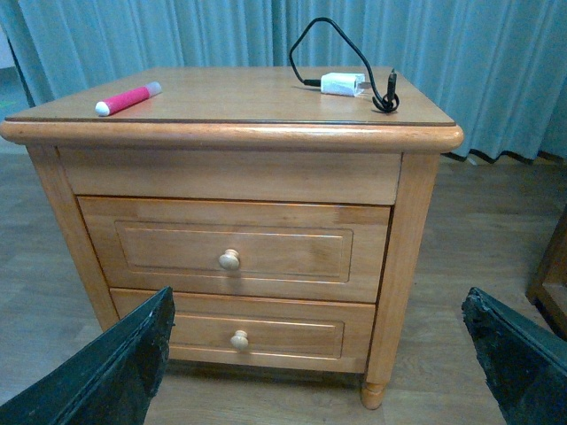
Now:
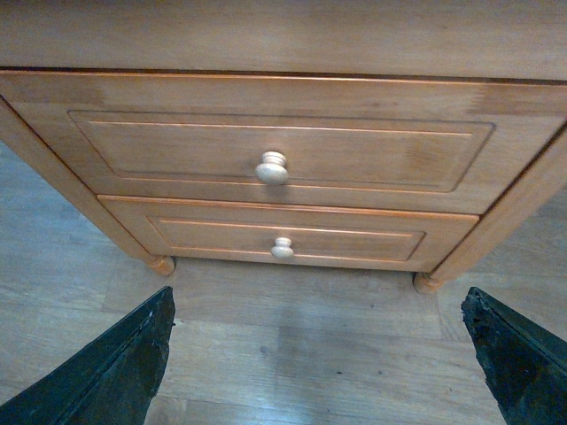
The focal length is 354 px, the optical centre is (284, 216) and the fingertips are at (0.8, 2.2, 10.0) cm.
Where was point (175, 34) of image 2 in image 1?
[181, 179]
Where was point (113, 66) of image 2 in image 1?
[147, 195]
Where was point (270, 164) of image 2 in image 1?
[228, 255]
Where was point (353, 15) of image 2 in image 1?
[265, 172]
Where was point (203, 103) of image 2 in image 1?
[192, 216]
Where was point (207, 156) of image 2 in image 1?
[191, 253]
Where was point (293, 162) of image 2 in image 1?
[244, 258]
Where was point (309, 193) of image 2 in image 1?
[256, 284]
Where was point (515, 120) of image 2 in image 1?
[361, 227]
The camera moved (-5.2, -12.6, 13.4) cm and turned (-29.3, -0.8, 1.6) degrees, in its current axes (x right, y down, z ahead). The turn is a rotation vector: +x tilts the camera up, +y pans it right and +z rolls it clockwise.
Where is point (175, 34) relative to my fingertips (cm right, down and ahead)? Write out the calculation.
Match in image 1: (181, 179)
Lens distortion: small
Without the rotation = (181, 179) rotated by (29.3, 0.8, -1.6) degrees = (161, -30)
Shift in y = -30 − 34 = -64 px
Pixels from centre = -30 − 216 = -246 px
Depth = (focal length × move down − pixels from centre × move ahead) ÷ shift = (354 × (-12.6) − (-246) × 13.4) ÷ (-64) = (-4460.4 − (-3296.4)) ÷ (-64) = -1164 ÷ (-64) = 18.2 cm
Right of the camera ≈ -5.6 cm
Down from the camera ≈ -9.6 cm
Offset = (right, down, depth) − fingertips = (-5.6, -9.6, 18.2) − (0.8, 2.2, 10.0) = (-6.4, -11.8, 8.2) cm
Would closing now pinch that exact spot? no
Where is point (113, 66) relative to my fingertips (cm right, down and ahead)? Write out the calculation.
Match in image 1: (147, 195)
Lens distortion: small
Without the rotation = (147, 195) rotated by (29.3, 0.8, -1.6) degrees = (125, -5)
Shift in y = -5 − 66 = -71 px
Pixels from centre = -5 − 216 = -221 px
Depth = (focal length × move down − pixels from centre × move ahead) ÷ shift = (354 × (-12.6) − (-221) × 13.4) ÷ (-71) = (-4460.4 − (-2961.4)) ÷ (-71) = -1499 ÷ (-71) = 21.1 cm
Right of the camera ≈ -10.3 cm
Down from the camera ≈ -9.1 cm
Offset = (right, down, depth) − fingertips = (-10.3, -9.1, 21.1) − (0.8, 2.2, 10.0) = (-11.1, -11.3, 11.1) cm
Would closing now pinch that exact spot? no
